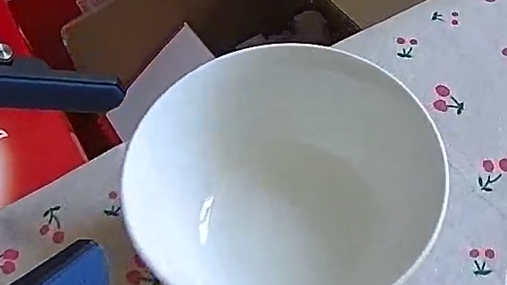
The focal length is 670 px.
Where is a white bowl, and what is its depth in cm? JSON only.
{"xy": [288, 178], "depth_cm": 26.8}
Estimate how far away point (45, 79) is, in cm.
22.3
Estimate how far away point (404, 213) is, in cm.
23.2
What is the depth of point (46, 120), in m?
0.48
